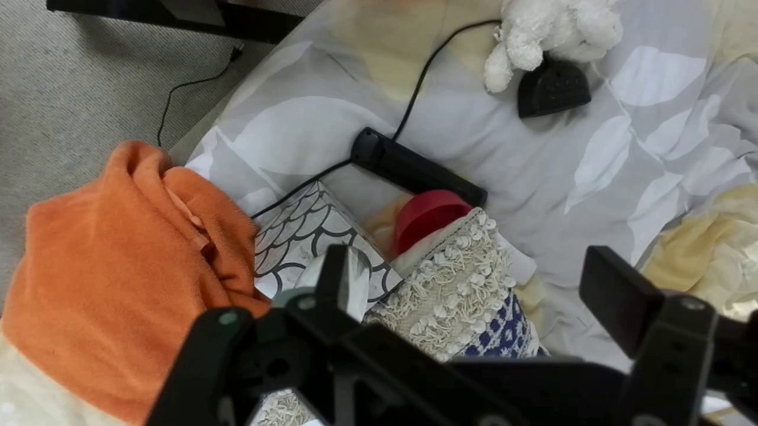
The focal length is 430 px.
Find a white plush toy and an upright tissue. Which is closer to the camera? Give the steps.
White plush toy: pixel (551, 29), depth ≈ 53.9 cm
Upright tissue: pixel (359, 284), depth ≈ 42.1 cm
Compare the depths: 42.1 < 53.9
Closer to the camera: upright tissue
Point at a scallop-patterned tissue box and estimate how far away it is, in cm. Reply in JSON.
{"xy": [308, 231], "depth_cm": 43.4}
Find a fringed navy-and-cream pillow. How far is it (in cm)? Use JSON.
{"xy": [455, 290], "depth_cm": 50.4}
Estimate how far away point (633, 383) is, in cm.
7.7
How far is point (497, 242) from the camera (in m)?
0.525
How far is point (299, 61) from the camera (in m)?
0.526
